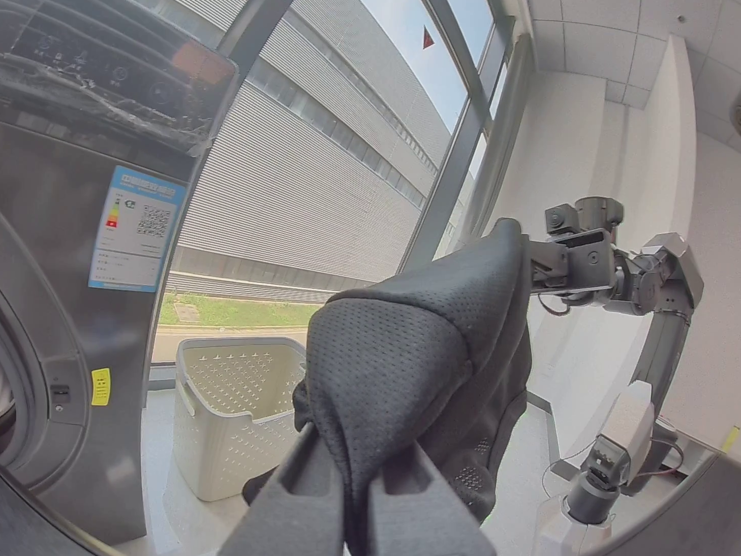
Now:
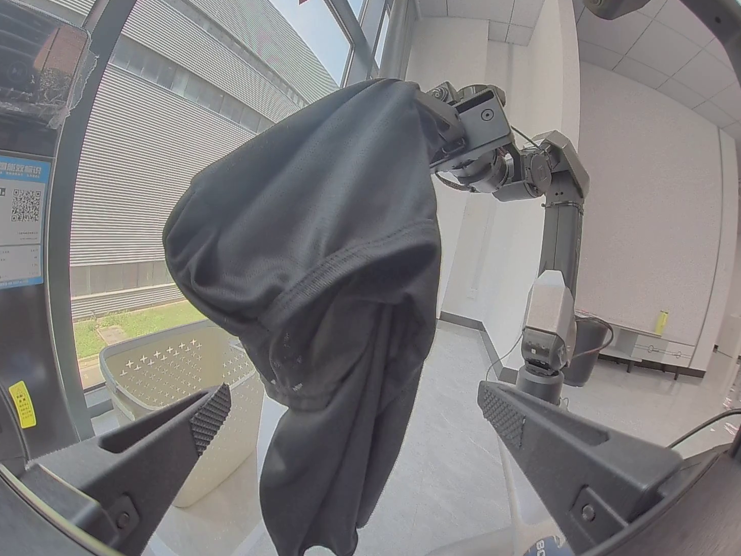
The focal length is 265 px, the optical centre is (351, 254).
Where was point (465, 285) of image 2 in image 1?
[543, 360]
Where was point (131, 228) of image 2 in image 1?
[229, 224]
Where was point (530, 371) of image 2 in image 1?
[589, 480]
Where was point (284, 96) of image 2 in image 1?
[393, 131]
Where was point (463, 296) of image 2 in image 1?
[535, 371]
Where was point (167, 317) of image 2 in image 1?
[241, 311]
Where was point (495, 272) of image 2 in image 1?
[575, 352]
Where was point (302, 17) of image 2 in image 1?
[423, 60]
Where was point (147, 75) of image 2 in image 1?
[272, 93]
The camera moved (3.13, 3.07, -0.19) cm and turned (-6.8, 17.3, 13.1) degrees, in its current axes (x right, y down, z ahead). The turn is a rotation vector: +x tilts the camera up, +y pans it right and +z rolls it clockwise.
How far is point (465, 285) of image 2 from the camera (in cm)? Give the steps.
Same point in image 1: (543, 360)
Lens distortion: too large to triangulate
Depth by eye ~ 206.6 cm
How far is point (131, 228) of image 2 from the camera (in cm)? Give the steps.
Same point in image 1: (229, 224)
Lens distortion: too large to triangulate
Depth by eye ~ 62.1 cm
